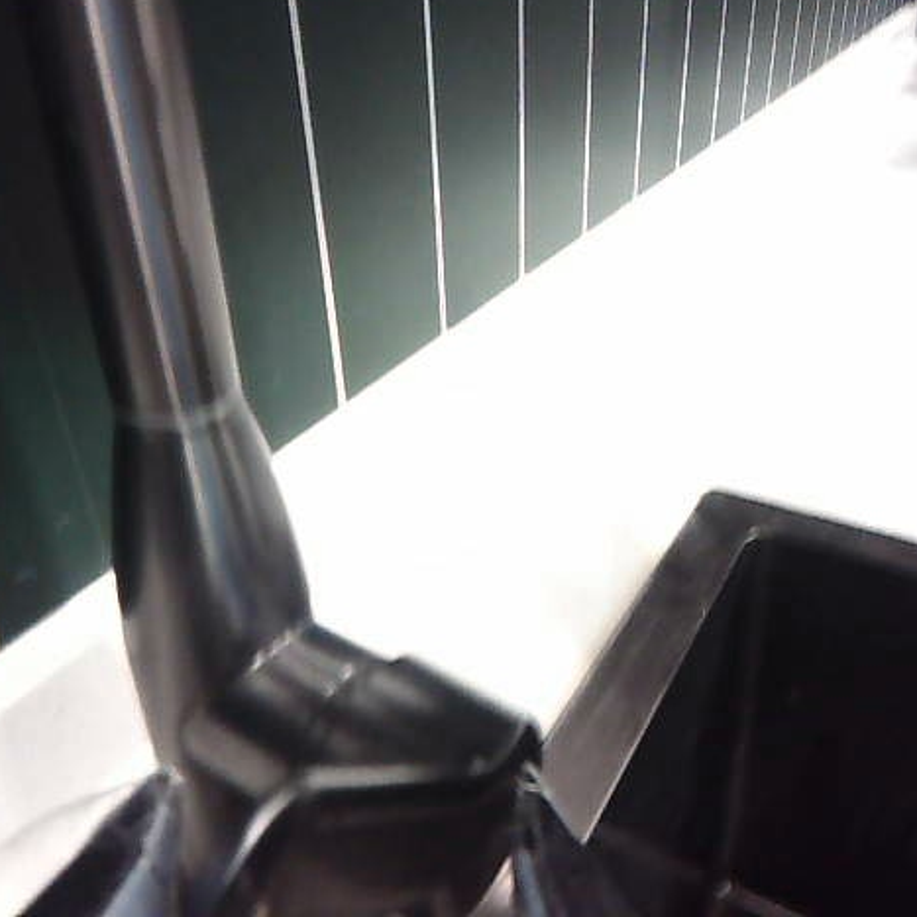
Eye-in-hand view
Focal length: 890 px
(1) am I lined up on the pipe @ (169, 368) to within 30 millimetres
A: No
B: Yes
Solution: A
(2) Distance the end effector must still advance to draw even with the pipe @ (169, 368)?
A: 18 millimetres
B: 38 millimetres
C: 9 millimetres
D: 81 millimetres
Solution: D
